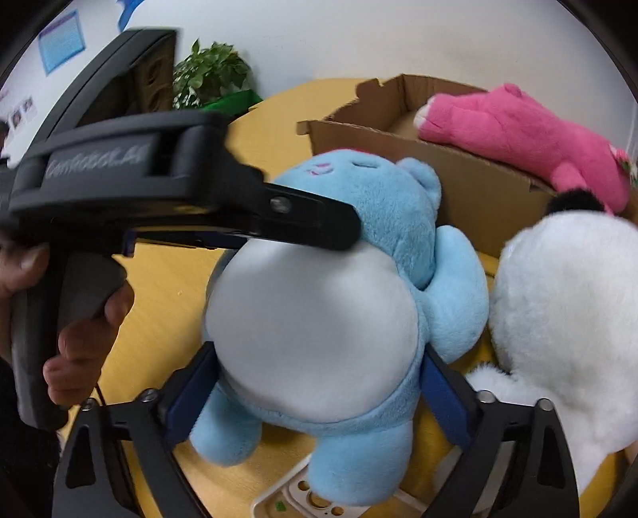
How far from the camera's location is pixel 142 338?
17.9 centimetres

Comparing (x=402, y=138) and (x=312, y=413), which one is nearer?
(x=312, y=413)

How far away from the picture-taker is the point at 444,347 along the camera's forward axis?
99 millimetres

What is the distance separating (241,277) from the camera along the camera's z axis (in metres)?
0.096

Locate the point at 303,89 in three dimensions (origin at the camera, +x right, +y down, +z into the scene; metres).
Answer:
(-0.039, -0.590, 0.615)

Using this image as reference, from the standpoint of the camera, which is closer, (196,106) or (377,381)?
(377,381)

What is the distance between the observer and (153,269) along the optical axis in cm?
23.3

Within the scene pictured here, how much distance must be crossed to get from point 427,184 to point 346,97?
515mm

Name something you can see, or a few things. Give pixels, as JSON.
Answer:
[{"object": "white plush", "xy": [566, 327]}]

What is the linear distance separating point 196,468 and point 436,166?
255 mm

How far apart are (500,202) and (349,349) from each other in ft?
0.446

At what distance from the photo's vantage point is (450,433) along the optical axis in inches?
2.41

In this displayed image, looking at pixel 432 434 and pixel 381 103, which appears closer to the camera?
pixel 432 434

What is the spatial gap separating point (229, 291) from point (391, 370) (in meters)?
0.071

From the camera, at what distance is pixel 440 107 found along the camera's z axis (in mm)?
229

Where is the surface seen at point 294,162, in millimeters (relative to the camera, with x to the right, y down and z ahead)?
(-27, -146, 292)

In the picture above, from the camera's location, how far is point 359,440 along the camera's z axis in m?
0.083

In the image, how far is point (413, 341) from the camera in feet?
0.286
